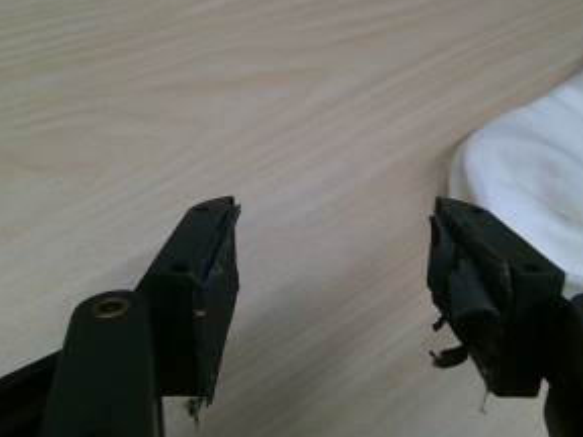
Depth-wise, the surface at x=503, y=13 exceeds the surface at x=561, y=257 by 9.0 cm.
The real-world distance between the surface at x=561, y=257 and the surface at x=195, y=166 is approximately 11.8 cm.
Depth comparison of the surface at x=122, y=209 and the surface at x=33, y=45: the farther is the surface at x=33, y=45.
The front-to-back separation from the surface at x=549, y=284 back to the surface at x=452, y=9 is 14.7 cm.
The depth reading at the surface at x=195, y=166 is 14.6 cm.
